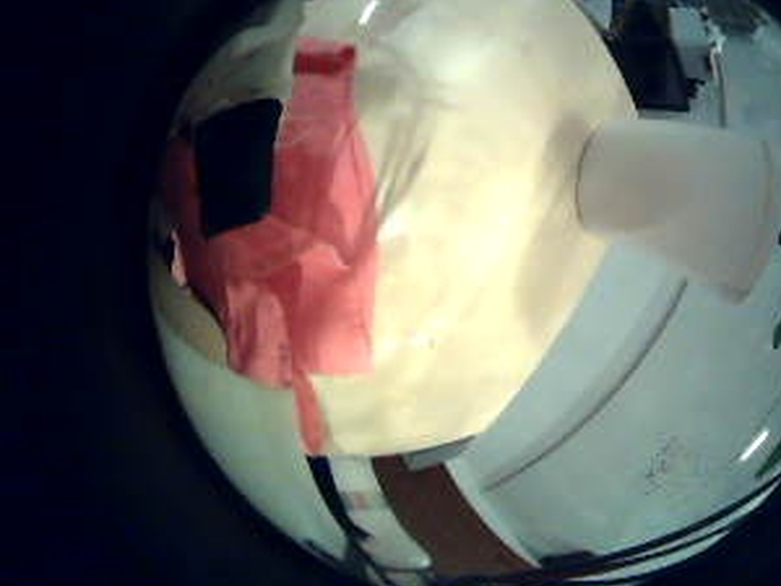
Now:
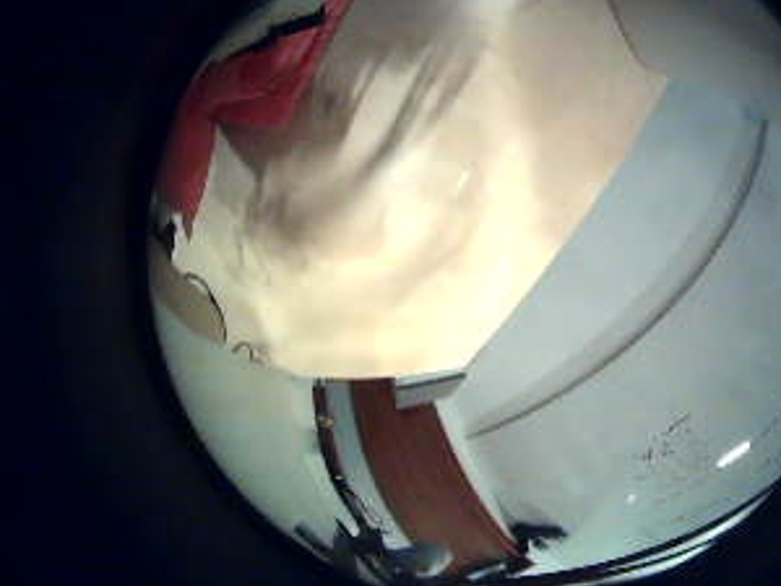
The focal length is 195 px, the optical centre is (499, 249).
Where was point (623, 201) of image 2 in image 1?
[596, 274]
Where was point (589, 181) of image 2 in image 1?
[563, 312]
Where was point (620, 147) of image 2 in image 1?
[582, 286]
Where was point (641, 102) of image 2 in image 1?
[597, 254]
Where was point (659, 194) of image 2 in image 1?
[625, 264]
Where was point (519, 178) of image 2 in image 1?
[524, 332]
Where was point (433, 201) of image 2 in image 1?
[483, 357]
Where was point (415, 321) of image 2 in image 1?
[463, 408]
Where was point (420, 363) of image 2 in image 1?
[459, 432]
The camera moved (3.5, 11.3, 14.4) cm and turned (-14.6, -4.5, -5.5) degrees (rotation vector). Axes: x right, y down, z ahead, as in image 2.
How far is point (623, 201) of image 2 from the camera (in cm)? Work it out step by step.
In image 1: (596, 274)
Lens distortion: too large to triangulate
Estimated depth ≈ 57.9 cm
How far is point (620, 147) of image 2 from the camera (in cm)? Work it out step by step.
In image 1: (582, 286)
Lens distortion: too large to triangulate
Estimated depth ≈ 18.3 cm
